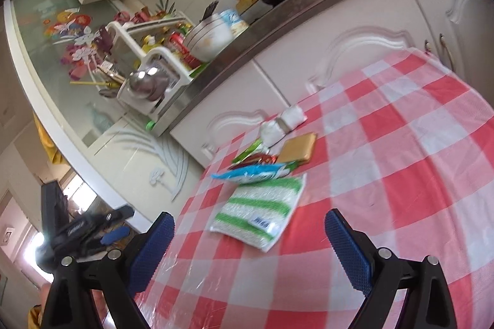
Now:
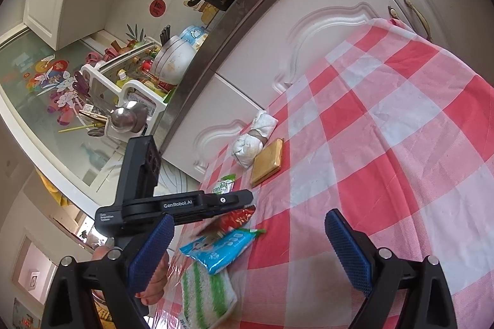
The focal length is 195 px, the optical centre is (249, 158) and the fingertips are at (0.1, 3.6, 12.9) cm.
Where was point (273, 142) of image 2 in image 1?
[303, 136]
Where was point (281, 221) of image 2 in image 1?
[321, 209]
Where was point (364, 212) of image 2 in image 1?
[407, 203]
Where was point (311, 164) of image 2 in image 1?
[353, 159]
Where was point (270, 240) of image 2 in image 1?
[308, 226]
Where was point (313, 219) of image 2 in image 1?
[359, 208]
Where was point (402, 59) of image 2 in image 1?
[438, 88]
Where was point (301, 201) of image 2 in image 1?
[343, 191]
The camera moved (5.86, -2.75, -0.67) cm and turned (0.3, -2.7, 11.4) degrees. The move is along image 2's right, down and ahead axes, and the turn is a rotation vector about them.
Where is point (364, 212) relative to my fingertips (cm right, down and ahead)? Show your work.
Same point in image 1: (407, 203)
Lens distortion: too large to triangulate
Estimated depth ~ 11.7 cm
Right of the camera ~ 8.1 cm
Down from the camera ~ 3.8 cm
From the fingertips = (right, down, depth) - fingertips = (8.1, 3.8, 11.7) - (0.1, 3.6, 12.9) = (8.0, 0.2, -1.2) cm
Between the fingers? no
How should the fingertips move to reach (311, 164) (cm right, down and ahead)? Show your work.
Same point in image 1: (353, 159)
Lens distortion: too large to triangulate
Estimated depth ~ 19.8 cm
Right of the camera ~ 6.6 cm
Down from the camera ~ 0.6 cm
From the fingertips = (right, down, depth) - fingertips = (6.6, 0.6, 19.8) - (0.1, 3.6, 12.9) = (6.5, -3.0, 6.9) cm
Between the fingers? no
